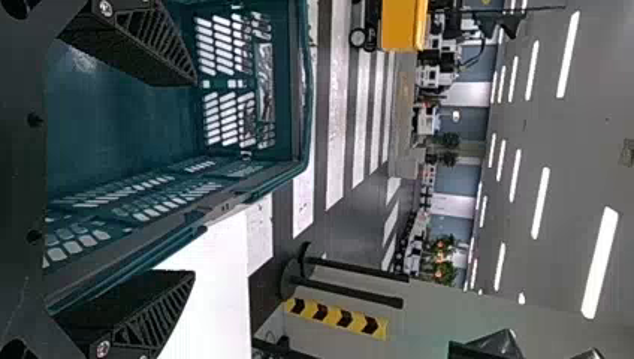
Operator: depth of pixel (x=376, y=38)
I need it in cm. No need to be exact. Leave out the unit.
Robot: 328
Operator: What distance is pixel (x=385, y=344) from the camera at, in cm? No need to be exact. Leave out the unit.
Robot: 229
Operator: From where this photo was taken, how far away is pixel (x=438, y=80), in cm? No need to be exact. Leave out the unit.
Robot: 864
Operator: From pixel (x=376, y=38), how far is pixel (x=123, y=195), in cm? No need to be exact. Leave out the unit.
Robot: 341
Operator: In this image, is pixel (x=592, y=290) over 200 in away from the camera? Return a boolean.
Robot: false
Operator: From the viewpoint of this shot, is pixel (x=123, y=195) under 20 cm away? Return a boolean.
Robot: false
